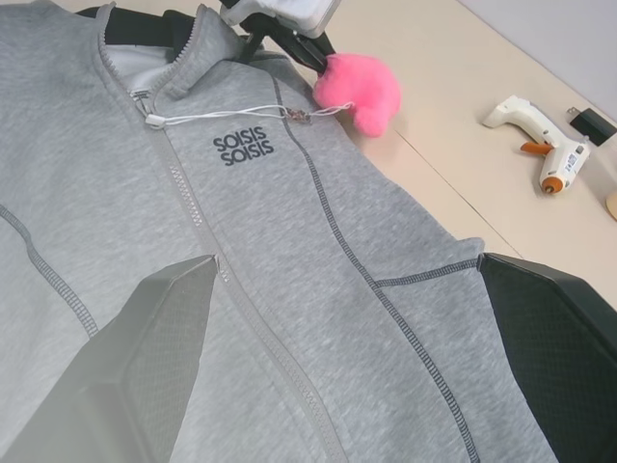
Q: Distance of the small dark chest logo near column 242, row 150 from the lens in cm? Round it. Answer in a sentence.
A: It's about 29 centimetres away.
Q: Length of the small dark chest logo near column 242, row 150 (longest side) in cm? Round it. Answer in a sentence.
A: It measures roughly 4 centimetres.
